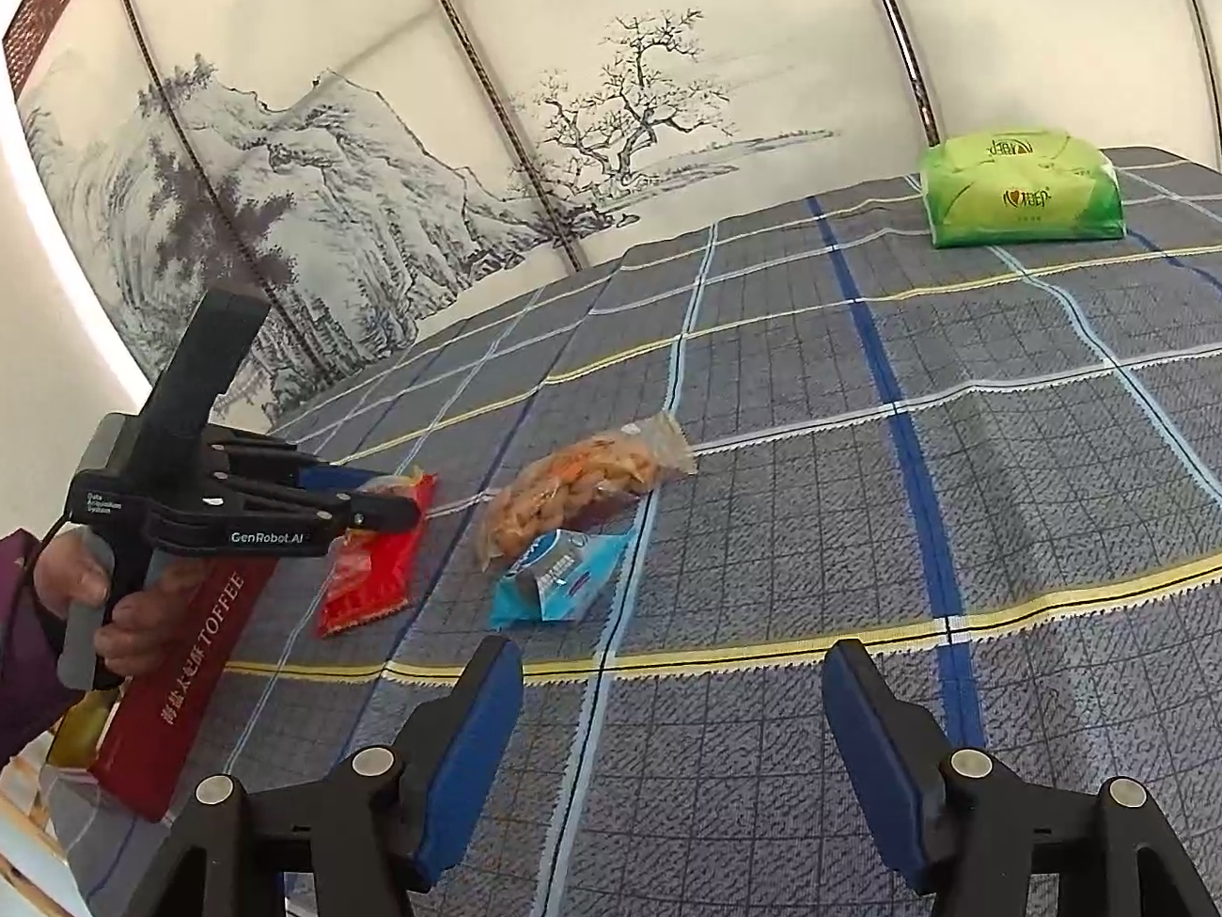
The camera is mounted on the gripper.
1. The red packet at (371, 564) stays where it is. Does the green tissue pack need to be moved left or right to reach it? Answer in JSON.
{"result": "left"}
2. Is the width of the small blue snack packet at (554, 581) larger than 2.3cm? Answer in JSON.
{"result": true}
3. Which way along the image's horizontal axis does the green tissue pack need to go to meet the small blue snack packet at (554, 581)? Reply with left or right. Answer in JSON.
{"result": "left"}
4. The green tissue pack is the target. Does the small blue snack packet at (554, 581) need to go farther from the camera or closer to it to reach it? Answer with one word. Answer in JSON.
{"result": "farther"}
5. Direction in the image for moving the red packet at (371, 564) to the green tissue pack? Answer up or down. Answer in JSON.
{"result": "up"}
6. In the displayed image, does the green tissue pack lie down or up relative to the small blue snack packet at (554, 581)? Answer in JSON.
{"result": "up"}
